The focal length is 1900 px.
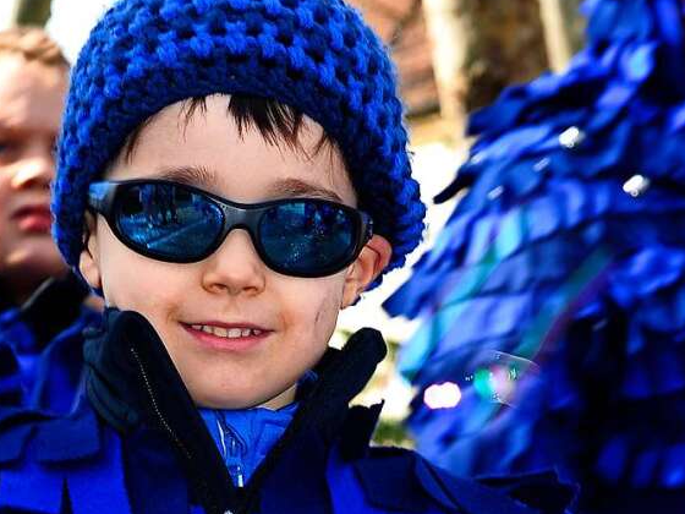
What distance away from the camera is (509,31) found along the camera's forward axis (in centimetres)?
566

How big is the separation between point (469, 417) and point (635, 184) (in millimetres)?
486

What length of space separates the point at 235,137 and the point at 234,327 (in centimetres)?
20

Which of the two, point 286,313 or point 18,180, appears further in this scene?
point 18,180

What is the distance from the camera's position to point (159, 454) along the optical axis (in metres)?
2.01

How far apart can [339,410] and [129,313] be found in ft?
0.87

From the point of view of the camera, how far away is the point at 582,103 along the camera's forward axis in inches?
129

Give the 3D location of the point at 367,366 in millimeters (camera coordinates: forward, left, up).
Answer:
(2113, -28, -122)

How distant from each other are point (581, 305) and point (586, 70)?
56cm

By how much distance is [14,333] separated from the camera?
3.39 metres

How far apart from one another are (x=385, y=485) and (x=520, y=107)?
1.34 m

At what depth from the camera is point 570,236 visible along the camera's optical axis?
3.00 m

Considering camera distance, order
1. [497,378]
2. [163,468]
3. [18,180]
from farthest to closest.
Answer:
[18,180] > [497,378] > [163,468]

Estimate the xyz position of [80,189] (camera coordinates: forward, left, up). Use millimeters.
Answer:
(2180, 297, 77)

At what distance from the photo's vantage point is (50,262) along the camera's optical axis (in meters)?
3.57

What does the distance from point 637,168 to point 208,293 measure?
1.26 meters

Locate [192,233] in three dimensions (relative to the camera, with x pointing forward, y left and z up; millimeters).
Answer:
(1987, 155, 25)

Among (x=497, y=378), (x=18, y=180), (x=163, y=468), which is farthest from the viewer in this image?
(x=18, y=180)

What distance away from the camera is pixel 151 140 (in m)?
2.09

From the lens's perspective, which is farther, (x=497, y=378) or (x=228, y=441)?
(x=497, y=378)

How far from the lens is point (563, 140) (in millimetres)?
3134

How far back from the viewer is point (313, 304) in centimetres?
207

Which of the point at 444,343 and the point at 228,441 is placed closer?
the point at 228,441
